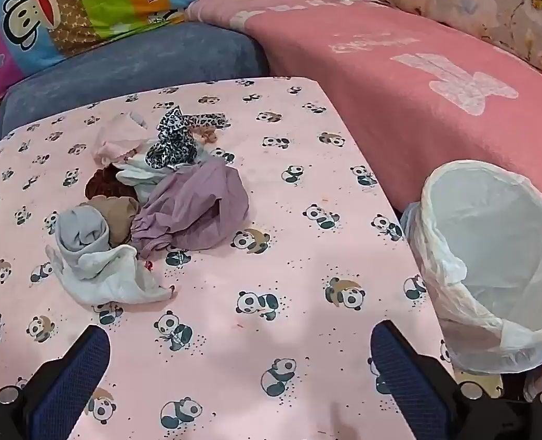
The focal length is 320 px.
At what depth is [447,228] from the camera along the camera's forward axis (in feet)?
1.416

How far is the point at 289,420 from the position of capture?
0.194 m

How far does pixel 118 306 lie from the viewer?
0.252 m

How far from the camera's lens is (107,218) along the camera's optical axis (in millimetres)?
268

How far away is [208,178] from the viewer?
0.265 m

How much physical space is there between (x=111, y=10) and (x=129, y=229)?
90.0 cm

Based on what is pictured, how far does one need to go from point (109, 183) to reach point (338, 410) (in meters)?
0.322

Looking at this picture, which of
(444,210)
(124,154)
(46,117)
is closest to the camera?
(124,154)

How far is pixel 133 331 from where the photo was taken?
0.237 meters

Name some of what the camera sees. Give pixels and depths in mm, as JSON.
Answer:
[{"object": "panda-print cloth", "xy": [213, 413], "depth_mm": 197}, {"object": "waste bin", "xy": [499, 267], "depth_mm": 406}]

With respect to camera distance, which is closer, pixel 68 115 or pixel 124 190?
pixel 124 190

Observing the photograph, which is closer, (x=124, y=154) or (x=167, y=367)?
(x=167, y=367)

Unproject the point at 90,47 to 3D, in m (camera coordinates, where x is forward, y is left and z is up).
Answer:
(0.803, 0.565, 0.569)

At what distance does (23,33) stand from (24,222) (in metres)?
0.743

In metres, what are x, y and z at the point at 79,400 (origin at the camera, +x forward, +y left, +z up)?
(0.073, 0.058, -0.055)

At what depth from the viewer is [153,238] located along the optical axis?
27.1 cm

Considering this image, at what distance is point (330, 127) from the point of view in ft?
1.412

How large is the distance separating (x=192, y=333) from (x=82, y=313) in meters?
0.108
